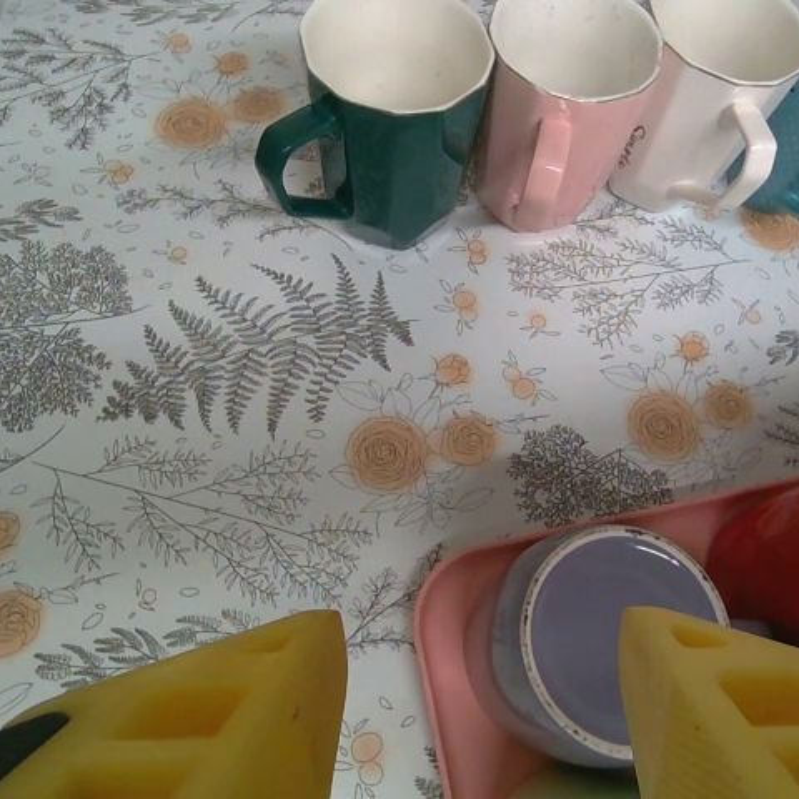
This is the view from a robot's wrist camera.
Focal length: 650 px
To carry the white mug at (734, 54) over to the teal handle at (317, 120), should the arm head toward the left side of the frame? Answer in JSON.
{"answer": "yes"}

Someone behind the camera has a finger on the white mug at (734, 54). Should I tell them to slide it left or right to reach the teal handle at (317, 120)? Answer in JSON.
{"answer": "left"}

